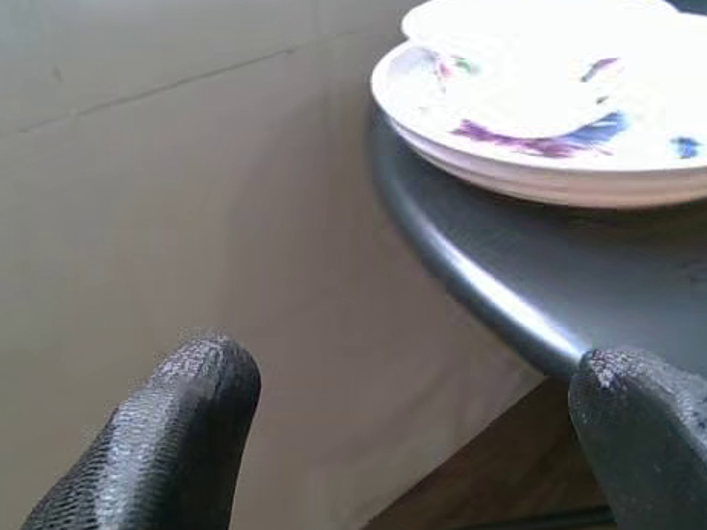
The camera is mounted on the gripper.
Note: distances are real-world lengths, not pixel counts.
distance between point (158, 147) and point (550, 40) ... 268 millimetres.
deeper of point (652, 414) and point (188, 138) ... Point (188, 138).
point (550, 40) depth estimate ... 355 millimetres.
